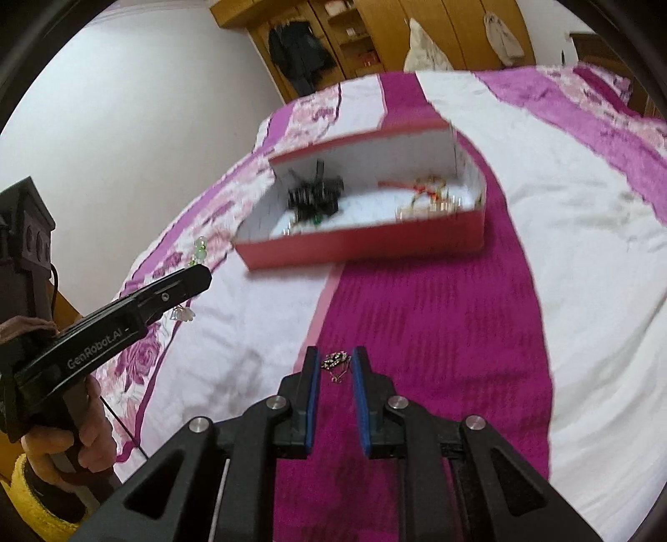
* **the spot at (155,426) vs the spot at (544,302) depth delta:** 2.0 inches.
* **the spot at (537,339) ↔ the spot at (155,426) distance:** 14.0 inches.
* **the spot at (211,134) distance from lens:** 67.0 inches.
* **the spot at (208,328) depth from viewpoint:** 10.3 inches.
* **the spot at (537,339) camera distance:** 5.2 inches.
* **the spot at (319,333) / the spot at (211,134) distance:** 89.2 inches.
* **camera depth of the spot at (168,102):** 49.5 inches.
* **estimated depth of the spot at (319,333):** 8.1 inches.
